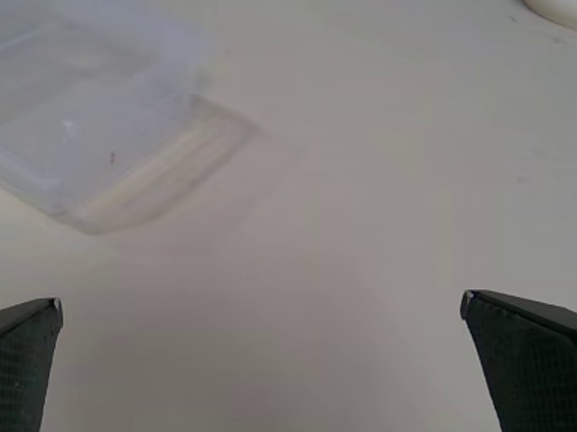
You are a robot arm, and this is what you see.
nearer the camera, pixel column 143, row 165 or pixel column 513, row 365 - Pixel column 513, row 365.
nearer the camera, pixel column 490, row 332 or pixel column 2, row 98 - Pixel column 490, row 332.
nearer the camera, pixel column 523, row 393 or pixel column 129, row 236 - Pixel column 523, row 393.
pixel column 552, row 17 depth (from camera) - 45.6cm.
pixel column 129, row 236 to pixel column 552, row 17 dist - 36.6cm.
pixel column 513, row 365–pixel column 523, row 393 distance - 0.5cm.
